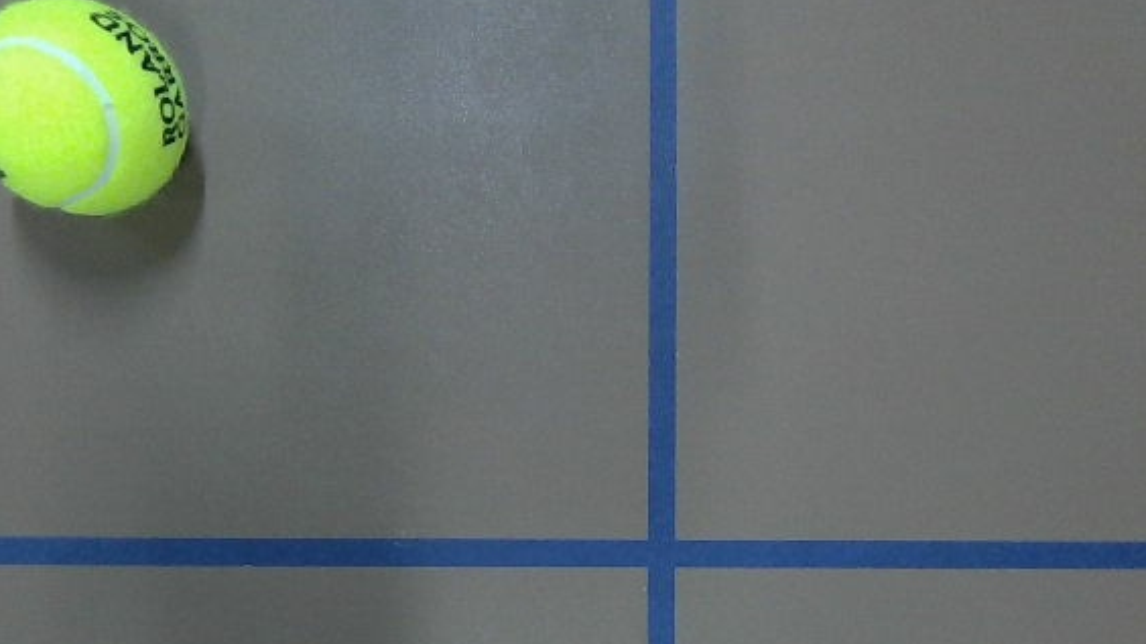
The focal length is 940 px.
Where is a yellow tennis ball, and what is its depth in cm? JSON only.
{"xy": [72, 96], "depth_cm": 28.1}
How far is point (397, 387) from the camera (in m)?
0.342
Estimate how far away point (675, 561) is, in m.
0.342
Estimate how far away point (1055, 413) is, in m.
0.349
